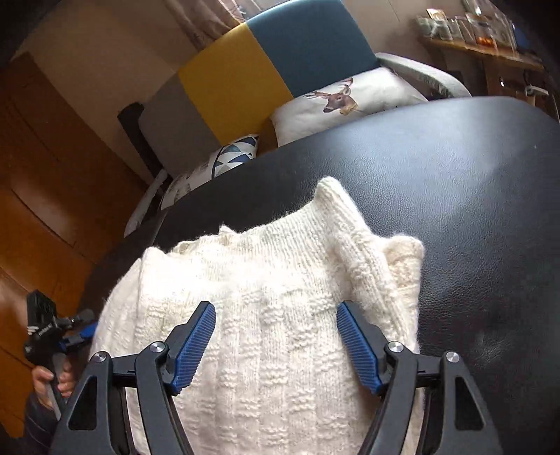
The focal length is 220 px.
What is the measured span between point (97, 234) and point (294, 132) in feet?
4.14

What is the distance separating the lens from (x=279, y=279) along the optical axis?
156mm

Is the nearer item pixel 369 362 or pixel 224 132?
pixel 369 362

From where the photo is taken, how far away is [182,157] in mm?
935

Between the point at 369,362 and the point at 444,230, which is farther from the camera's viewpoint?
the point at 444,230

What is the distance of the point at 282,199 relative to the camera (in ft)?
0.89

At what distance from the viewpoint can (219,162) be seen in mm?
709

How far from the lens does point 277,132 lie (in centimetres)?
65.1

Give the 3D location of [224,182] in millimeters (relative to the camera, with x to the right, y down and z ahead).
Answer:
(-97, -117, 397)

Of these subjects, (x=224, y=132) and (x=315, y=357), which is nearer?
(x=315, y=357)

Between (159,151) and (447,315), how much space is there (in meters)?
1.21

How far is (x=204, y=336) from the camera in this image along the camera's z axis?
100 mm

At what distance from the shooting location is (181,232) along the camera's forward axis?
379mm

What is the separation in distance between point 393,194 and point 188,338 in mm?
208

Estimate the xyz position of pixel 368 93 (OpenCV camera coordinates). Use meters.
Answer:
(0.270, -0.430, 0.467)

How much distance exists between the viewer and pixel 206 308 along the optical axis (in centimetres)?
10.9

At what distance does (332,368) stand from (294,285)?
64 millimetres

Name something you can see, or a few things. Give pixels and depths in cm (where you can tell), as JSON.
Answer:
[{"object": "sweater", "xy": [277, 315], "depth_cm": 13.3}, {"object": "black leather bench", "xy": [473, 195]}, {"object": "yellow-and-teal chair", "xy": [266, 59], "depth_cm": 58.4}, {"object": "deer cushion", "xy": [350, 101], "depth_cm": 49.6}]
